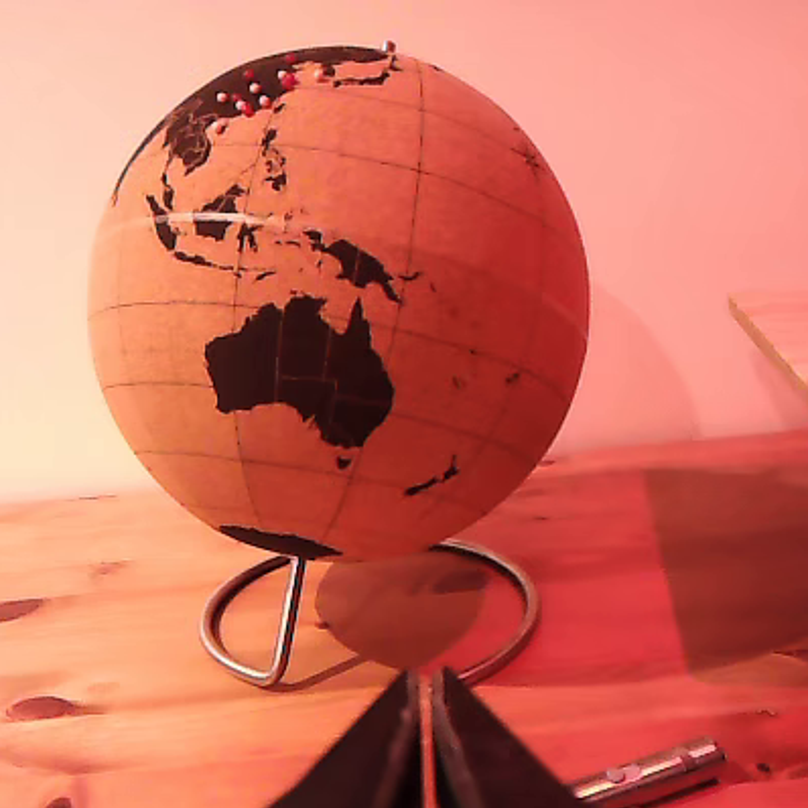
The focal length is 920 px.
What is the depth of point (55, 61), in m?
0.659
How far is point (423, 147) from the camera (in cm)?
36.9
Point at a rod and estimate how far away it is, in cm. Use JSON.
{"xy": [652, 774], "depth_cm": 37.7}
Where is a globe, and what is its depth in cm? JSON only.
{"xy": [340, 307], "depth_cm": 36.8}
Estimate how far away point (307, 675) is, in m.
0.500
